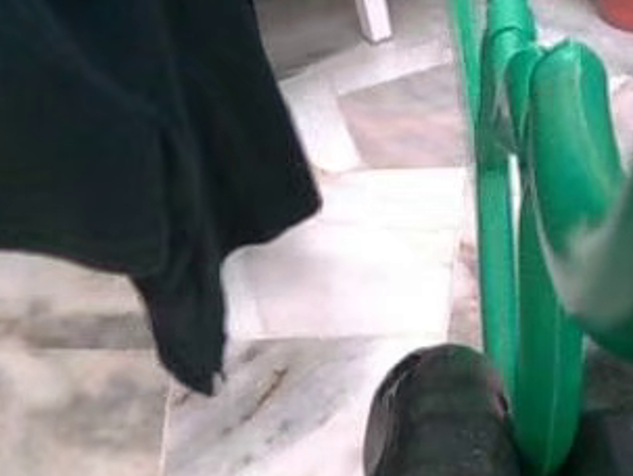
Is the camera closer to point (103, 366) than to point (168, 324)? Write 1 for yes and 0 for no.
0
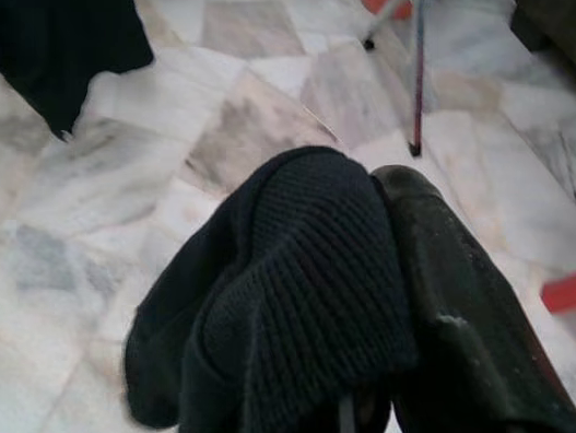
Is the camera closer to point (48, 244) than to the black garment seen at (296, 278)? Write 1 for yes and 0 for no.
0
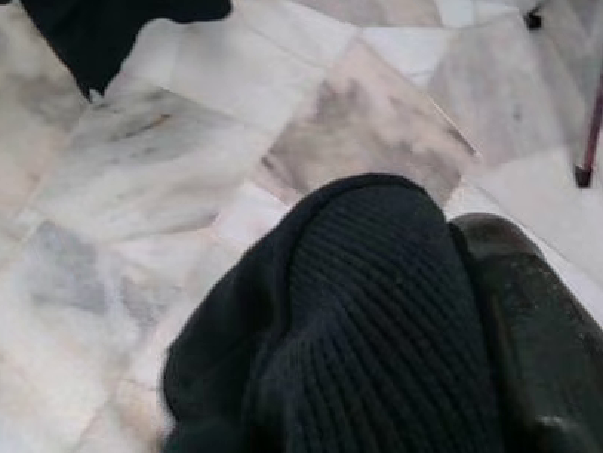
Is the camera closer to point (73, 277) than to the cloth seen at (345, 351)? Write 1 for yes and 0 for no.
0
